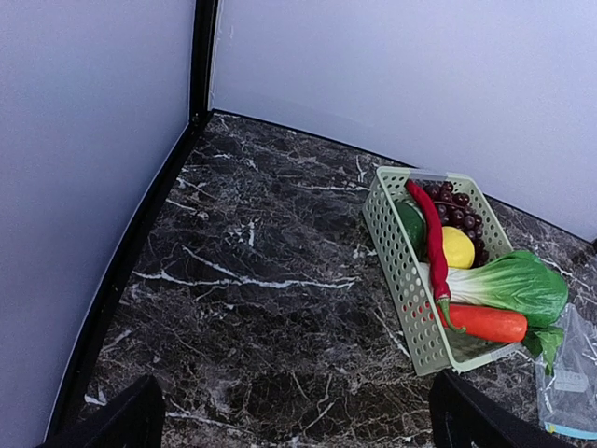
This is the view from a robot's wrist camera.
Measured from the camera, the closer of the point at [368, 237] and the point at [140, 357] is the point at [140, 357].
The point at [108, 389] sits 0.27 metres from the camera.
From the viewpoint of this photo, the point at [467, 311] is 0.34 metres away.
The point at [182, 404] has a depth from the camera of 0.28 metres.
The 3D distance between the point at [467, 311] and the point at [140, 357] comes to 0.38 metres.
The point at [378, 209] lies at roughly 0.44 metres from the camera.
